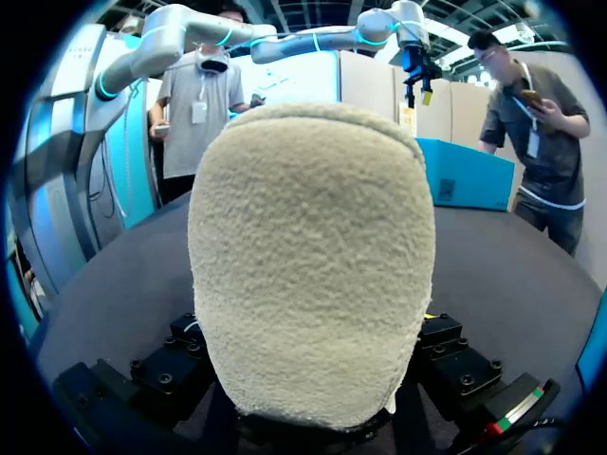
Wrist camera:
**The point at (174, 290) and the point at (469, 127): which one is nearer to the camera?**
the point at (174, 290)

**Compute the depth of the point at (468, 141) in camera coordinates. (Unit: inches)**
65.1 inches

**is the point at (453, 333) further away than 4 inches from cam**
no

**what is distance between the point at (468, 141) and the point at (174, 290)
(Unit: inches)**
105.2 inches

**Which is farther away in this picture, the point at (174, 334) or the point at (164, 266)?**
the point at (164, 266)

